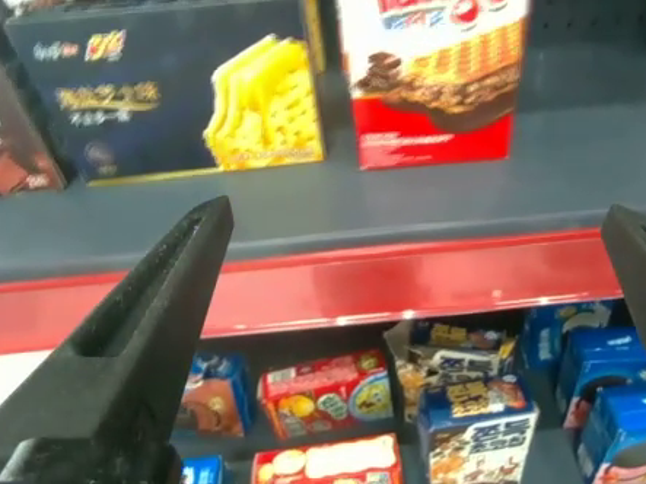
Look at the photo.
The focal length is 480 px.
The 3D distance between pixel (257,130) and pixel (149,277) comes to 8.8 in.
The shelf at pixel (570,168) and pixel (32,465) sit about 11.5 in from each other.
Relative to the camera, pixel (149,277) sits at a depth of 3.9 in.
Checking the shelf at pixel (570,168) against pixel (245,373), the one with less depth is the shelf at pixel (570,168).
